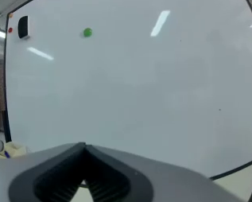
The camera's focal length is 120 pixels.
distance from camera to the magnet at (x=87, y=32) in centimetres? Format: JSON
Answer:
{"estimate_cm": 35.9}
What depth does the camera see the point at (x=62, y=121) at in centimetres? Format: JSON
Answer:
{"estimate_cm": 39.3}
The point at (x=177, y=94) from the point at (x=164, y=26), distance in centimetres? Format: JSON
Answer:
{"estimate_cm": 22.0}
I want to know how far the point at (x=177, y=94) is from the camera. (in centimetres) Format: JSON
Answer:
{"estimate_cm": 37.5}
does the point at (x=147, y=93) sit further than 84 cm away from the lens
Format: JSON
Answer:
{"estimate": false}
